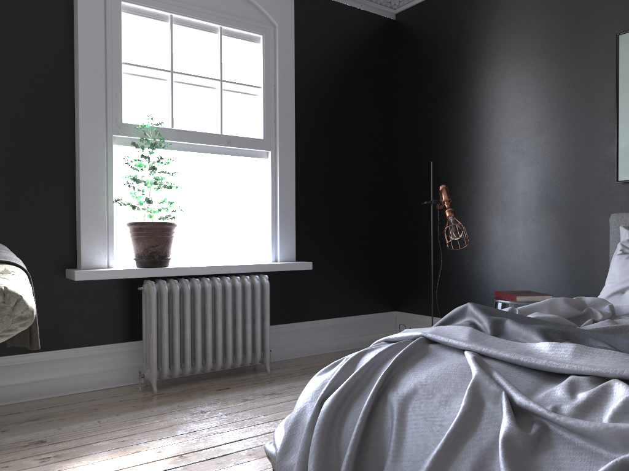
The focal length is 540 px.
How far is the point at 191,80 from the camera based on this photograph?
14.5ft

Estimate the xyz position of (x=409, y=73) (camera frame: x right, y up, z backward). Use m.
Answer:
(0.99, 1.81, -5.69)

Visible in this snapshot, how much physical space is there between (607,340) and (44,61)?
3901 mm

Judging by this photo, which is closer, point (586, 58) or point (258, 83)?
point (586, 58)

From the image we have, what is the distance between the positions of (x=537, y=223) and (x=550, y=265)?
364 millimetres

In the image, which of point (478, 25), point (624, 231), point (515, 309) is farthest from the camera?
point (478, 25)

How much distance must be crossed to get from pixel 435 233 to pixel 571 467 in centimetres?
406

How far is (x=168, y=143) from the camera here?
434 cm

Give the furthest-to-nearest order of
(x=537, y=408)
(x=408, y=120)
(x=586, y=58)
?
(x=408, y=120)
(x=586, y=58)
(x=537, y=408)

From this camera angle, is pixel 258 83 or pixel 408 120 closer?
pixel 258 83

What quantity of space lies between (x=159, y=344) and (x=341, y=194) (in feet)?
7.67

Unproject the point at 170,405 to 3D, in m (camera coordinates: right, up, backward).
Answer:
(-0.98, -1.08, -3.69)

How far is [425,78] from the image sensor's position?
18.0 feet

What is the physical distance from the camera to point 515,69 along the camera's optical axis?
467 cm

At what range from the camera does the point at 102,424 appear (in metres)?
3.32

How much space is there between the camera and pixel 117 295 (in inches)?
164

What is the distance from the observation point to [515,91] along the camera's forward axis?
4.67 m

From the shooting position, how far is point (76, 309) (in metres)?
4.00

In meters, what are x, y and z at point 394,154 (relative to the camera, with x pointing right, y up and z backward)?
(0.85, 0.99, -5.85)

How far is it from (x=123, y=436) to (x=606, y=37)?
4300mm

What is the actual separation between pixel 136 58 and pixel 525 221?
3.41 metres

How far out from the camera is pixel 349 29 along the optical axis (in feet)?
18.0

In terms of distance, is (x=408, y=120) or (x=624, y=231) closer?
(x=624, y=231)
